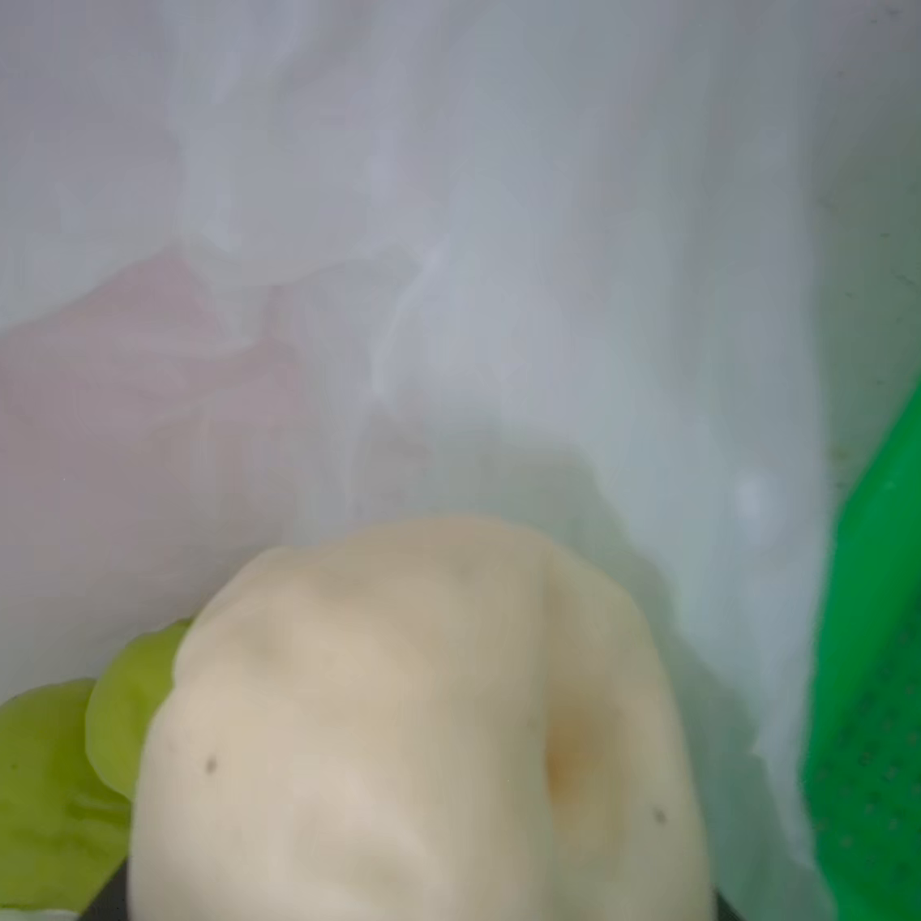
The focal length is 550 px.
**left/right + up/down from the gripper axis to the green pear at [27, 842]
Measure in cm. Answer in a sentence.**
The end effector points straight at the green pear at [27, 842] after shifting 11.4 centimeters left and 8.4 centimeters down.

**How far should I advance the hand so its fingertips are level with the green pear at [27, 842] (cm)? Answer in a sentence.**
The approach-axis offset between the TCP and the green pear at [27, 842] is 4.1 centimeters.

